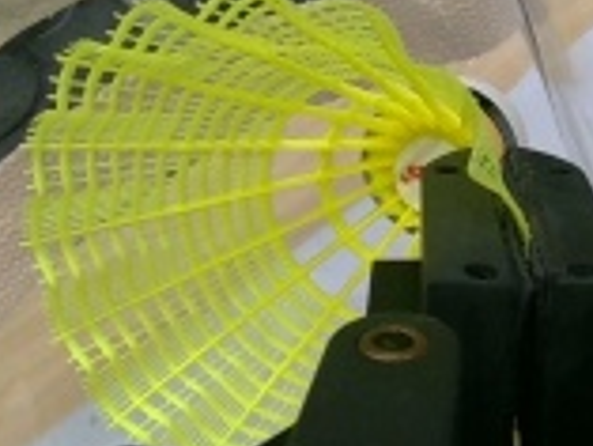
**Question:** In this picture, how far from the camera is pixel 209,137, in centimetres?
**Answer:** 16.6 cm.

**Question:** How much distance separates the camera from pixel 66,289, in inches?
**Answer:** 6.4 in.

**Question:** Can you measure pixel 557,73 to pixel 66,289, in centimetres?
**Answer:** 25.0 cm.

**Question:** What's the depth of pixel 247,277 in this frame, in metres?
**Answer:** 0.171 m.

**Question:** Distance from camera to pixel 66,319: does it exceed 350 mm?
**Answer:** No.

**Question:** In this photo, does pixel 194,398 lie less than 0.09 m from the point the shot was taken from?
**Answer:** No.

